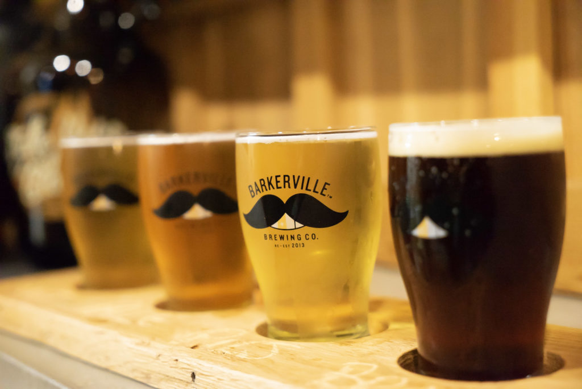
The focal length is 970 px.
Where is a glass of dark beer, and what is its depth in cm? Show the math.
Pixel: (479, 240)
Edge pixels: (477, 121), (481, 378)
Size in pixels = sqrt((481 - 477)**2 + (378 - 121)**2) = 257 px
Real size ~ 9.5 cm
Depth = focal length * real size / size in pixels = 970 * 9.5 / 257 = 35.9 cm
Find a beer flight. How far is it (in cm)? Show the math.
Pixel: (336, 228)
Edge pixels: (64, 200), (560, 249)
Size in pixels = sqrt((560 - 64)**2 + (249 - 200)**2) = 498 px
Real size ~ 21.4 cm
Depth = focal length * real size / size in pixels = 970 * 21.4 / 498 = 41.7 cm
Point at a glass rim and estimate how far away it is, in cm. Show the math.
Pixel: (469, 122)
Edge pixels: (389, 127), (560, 118)
Size in pixels = sqrt((560 - 389)**2 + (127 - 118)**2) = 171 px
Real size ~ 6.4 cm
Depth = focal length * real size / size in pixels = 970 * 6.4 / 171 = 36.3 cm
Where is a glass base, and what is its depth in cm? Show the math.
Pixel: (478, 372)
Edge pixels: (417, 371), (539, 372)
Size in pixels = sqrt((539 - 417)**2 + (372 - 371)**2) = 122 px
Real size ~ 4.6 cm
Depth = focal length * real size / size in pixels = 970 * 4.6 / 122 = 36.6 cm
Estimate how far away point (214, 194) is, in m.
0.488
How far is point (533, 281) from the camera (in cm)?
35.9
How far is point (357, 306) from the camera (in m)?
0.433
